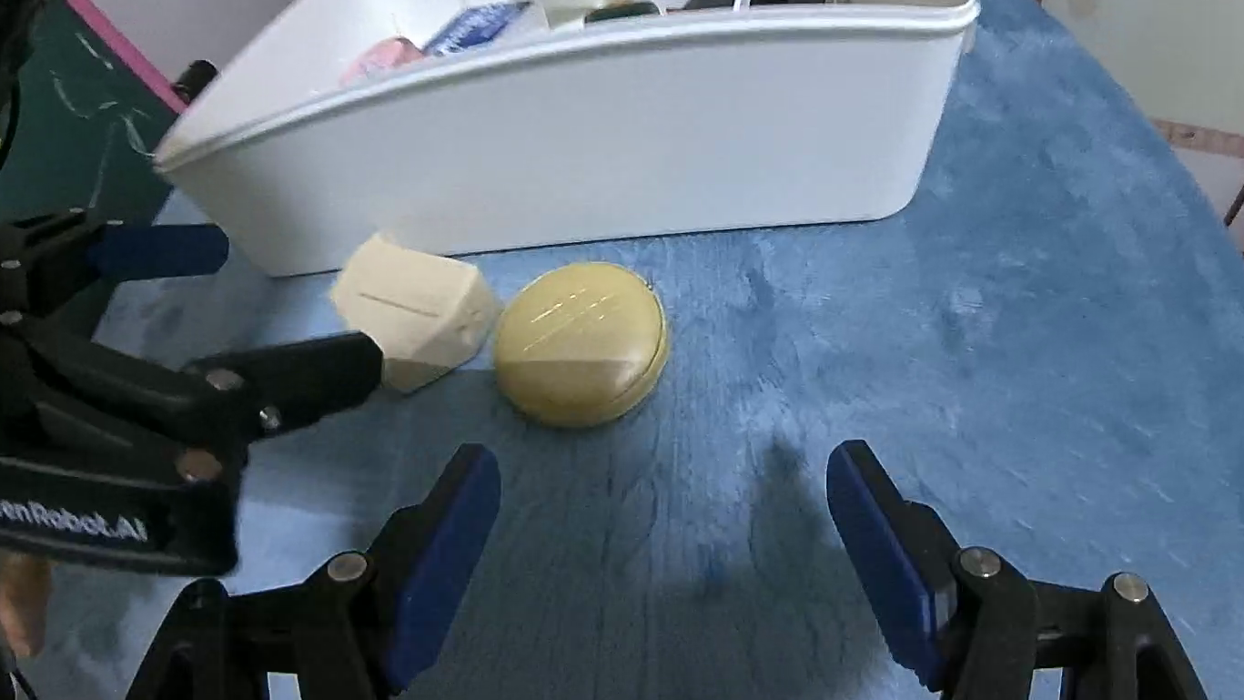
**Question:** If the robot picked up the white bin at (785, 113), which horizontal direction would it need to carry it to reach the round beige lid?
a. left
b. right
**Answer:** a.

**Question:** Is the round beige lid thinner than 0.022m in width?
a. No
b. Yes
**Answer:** a.

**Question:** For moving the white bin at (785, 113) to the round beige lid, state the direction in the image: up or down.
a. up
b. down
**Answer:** b.

